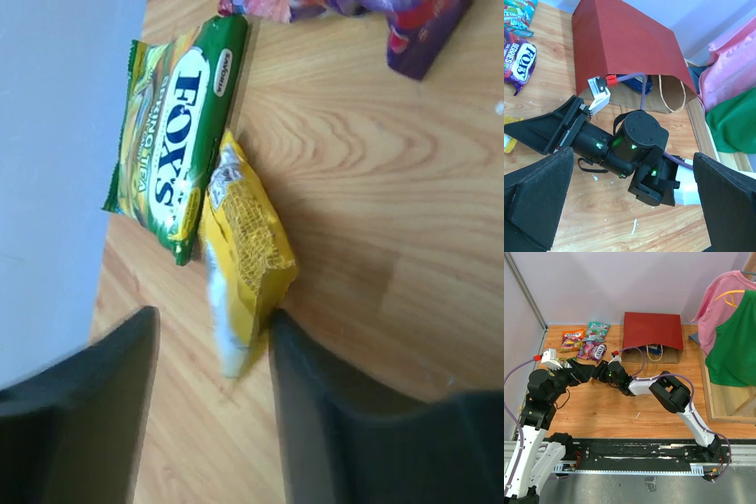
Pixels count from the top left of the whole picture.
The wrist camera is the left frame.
State the distance between the gripper fingertips and the green packet seen at [174, 133]. -> 13.6 cm
Distance between end-effector fingertips and the yellow bar wrapper seen at [246, 237]? -> 3.5 cm
